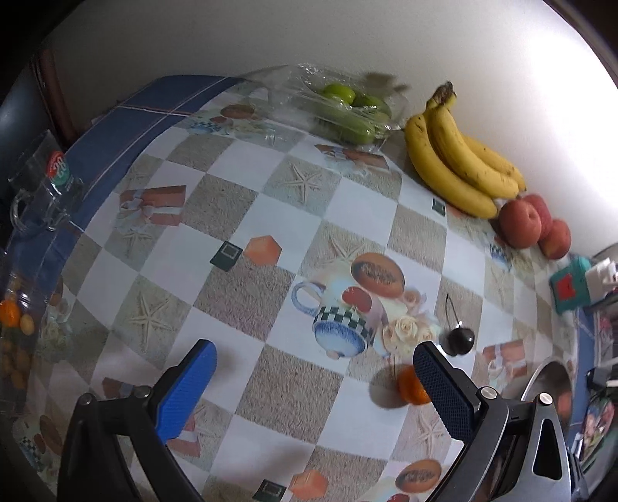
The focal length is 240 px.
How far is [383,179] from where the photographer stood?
10.07 inches

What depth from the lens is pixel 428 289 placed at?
0.212 meters

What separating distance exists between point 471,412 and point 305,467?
5.71 inches

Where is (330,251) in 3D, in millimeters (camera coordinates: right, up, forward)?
(15, 18, 210)

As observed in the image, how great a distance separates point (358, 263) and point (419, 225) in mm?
90

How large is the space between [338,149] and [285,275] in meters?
0.180

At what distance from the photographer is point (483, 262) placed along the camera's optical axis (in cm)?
23.7

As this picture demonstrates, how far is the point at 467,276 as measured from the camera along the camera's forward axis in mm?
225

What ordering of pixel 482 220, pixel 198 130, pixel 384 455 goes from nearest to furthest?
1. pixel 384 455
2. pixel 198 130
3. pixel 482 220

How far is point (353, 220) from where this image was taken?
0.741 feet

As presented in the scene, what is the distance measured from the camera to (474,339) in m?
0.183

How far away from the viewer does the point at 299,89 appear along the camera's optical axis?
0.285m

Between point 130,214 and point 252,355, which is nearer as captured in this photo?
point 252,355

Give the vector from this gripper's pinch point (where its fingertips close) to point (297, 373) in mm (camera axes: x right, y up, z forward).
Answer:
(-11, -43, 38)

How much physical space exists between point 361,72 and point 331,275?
0.337m

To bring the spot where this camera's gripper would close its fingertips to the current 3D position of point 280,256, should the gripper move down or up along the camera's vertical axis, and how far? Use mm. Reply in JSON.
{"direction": "up", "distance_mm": 48}

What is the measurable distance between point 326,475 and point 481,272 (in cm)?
26.6

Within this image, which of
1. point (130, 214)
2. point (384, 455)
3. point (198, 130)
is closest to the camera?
point (384, 455)

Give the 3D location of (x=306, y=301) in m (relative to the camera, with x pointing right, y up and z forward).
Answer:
(-0.005, -0.024, 0.190)

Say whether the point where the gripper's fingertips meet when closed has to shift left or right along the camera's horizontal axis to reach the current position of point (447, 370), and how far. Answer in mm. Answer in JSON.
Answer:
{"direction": "right", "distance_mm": 55}

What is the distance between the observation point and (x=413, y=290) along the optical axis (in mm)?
209

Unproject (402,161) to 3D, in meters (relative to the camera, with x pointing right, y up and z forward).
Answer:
(0.122, 0.150, 0.282)

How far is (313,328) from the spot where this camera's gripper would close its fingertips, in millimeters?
54

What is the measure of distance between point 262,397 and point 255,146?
10.15 inches

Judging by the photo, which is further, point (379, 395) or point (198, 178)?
point (198, 178)

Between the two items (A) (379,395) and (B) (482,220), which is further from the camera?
(B) (482,220)

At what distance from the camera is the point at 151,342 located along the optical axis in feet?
0.512
